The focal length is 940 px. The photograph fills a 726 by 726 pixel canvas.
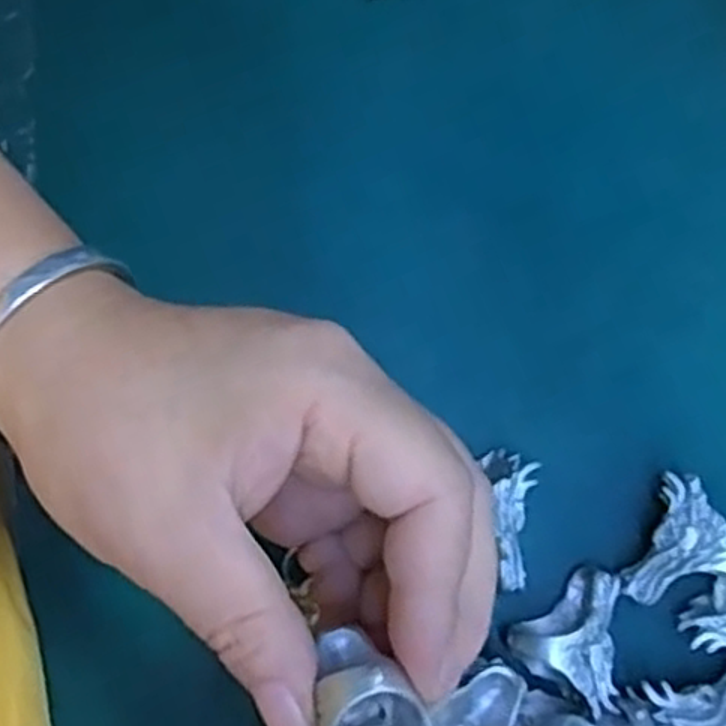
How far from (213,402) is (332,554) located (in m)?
0.062

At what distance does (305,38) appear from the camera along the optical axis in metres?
0.317

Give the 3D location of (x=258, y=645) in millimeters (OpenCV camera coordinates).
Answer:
(-22, 58, 199)

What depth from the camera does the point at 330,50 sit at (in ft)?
1.040

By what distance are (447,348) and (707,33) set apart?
14.2cm

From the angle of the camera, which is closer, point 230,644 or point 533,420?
point 230,644

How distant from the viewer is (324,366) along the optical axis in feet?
0.640

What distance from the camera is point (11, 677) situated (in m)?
0.257

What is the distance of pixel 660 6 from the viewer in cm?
31.9

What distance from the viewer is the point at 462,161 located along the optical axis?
312mm

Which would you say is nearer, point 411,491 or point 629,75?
point 411,491

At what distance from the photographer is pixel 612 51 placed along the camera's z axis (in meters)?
0.318

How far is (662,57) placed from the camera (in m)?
0.317

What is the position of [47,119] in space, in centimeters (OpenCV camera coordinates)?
(-10.7, -8.3, 31.2)

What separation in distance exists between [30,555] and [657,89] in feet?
0.830

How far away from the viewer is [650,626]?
295 mm

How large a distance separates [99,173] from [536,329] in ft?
0.502

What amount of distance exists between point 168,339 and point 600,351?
0.508ft

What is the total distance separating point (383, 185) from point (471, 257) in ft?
0.126

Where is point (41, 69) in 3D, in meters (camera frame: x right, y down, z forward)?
(-0.110, -0.100, 0.313)
